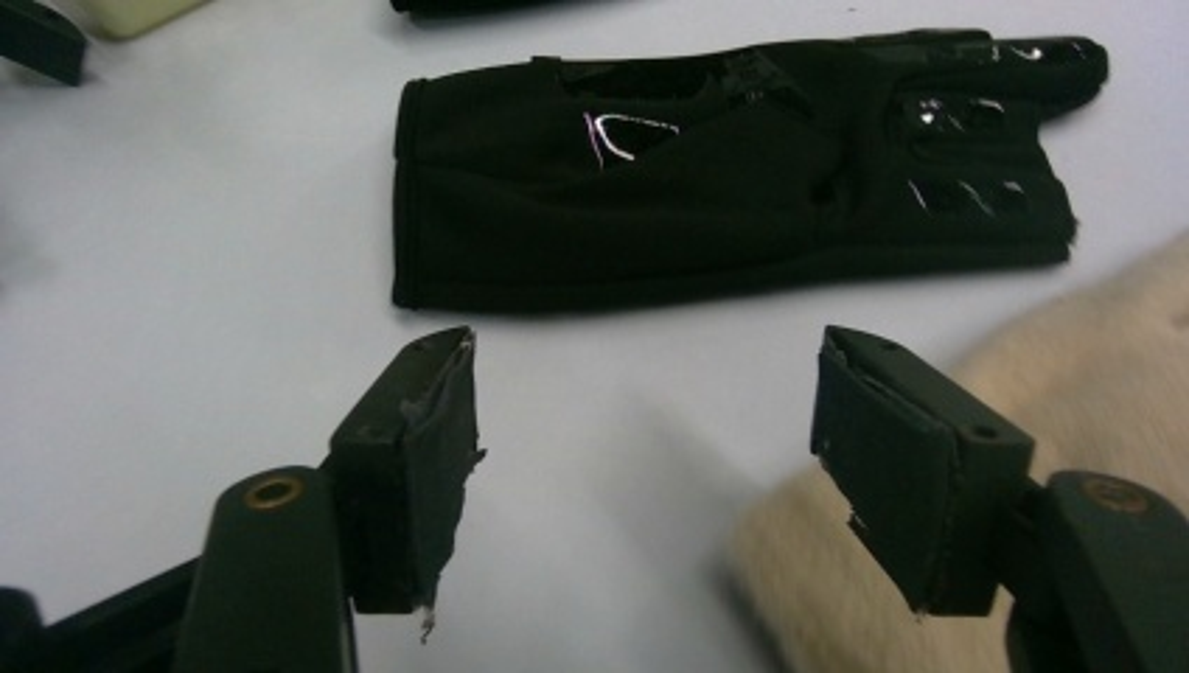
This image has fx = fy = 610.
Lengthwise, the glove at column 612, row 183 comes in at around 0.19 metres.
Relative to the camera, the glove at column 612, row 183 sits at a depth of 0.17 metres.
